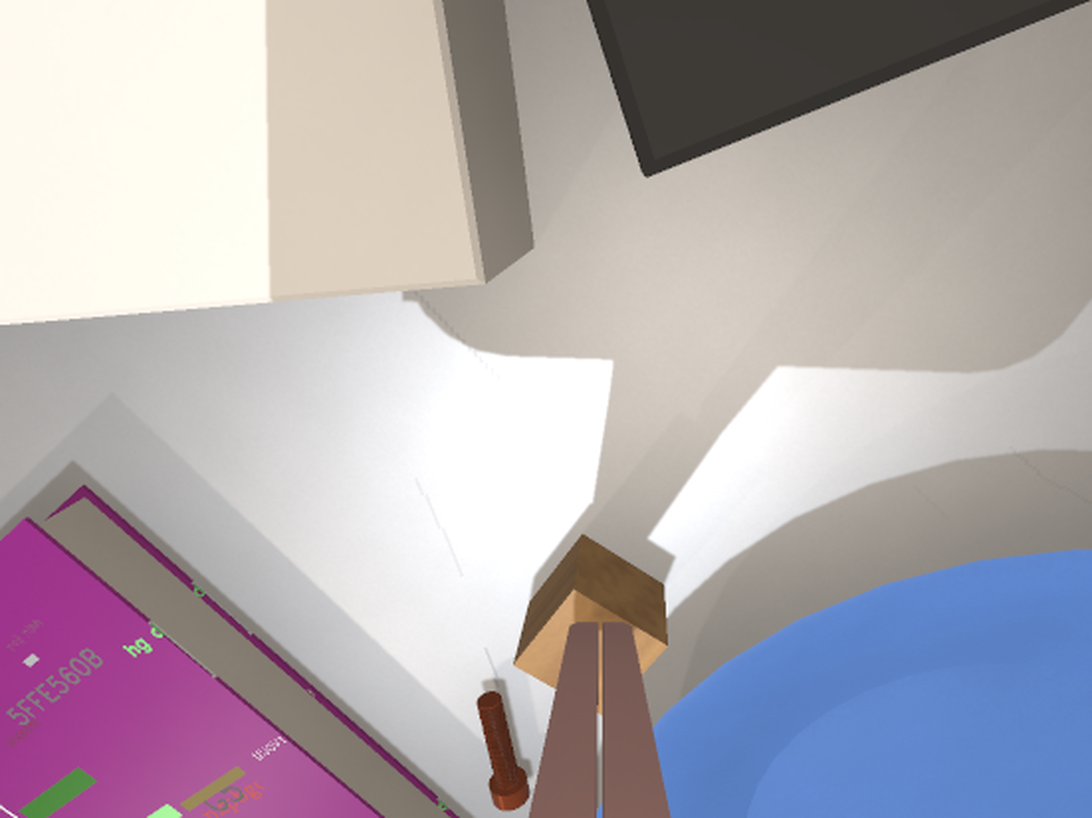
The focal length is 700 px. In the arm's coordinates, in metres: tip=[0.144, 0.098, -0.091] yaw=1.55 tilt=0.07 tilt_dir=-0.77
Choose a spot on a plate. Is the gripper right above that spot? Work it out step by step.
Plate: at (972, 765)
Spot straight below the gripper: (601, 624)
Gap right in the image ≈ 0.086 m
Gap up in the image ≈ -0.049 m
Image right, in the arm's axes = (cos(yaw), sin(yaw)) = (cos(1.55), sin(1.55)) = (0.021, 1.000)
Image up, in the arm's axes = (-sin(yaw), cos(yaw)) = (-1.000, 0.021)
Move = gap right × image right + gap up × image up = 0.086 × (0.021, 1.000) + (-0.049) × (-1.000, 0.021) = (0.051, 0.085) m
Target = tip + move = (0.144, 0.098) + (0.051, 0.085) = (0.195, 0.183) m
Distance to move = √(0.051² + 0.085²) = 0.099 m
Lined up (within 0.02 m)? 0.099 ≥ 0.02, so no
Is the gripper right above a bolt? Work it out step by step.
Bolt: at (502, 755)
Spot straight below the gripper: (601, 624)
Gap right in the image ≈ -0.023 m
Gap up in the image ≈ -0.048 m
Image right, in the arm's axes = (cos(yaw), sin(yaw)) = (cos(1.55), sin(1.55)) = (0.021, 1.000)
Image up, in the arm's axes = (-sin(yaw), cos(yaw)) = (-1.000, 0.021)
Move = gap right × image right + gap up × image up = -0.023 × (0.021, 1.000) + (-0.048) × (-1.000, 0.021) = (0.048, -0.024) m
Target = tip + move = (0.144, 0.098) + (0.048, -0.024) = (0.192, 0.074) m
Distance to move = √(0.048² + (-0.024)²) = 0.054 m
Lined up (within 0.02 m)? 0.054 ≥ 0.02, so no
